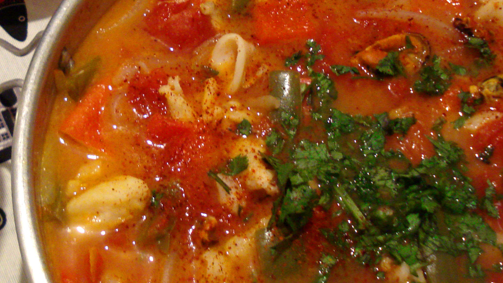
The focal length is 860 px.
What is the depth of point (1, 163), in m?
0.394
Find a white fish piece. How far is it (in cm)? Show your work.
Location: (109, 203)
Edge pixels: (68, 216), (149, 189)
Apparent size = sqrt((149 - 68)^2 + (216 - 189)^2) = 85 px
Actual size: about 3.6 cm
Depth = focal length * actual size / apparent size = 860 * 3.6 / 85 = 36.4 cm
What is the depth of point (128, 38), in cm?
40.4
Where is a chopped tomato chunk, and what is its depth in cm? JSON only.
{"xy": [180, 13], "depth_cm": 40.9}
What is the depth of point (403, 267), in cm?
36.4
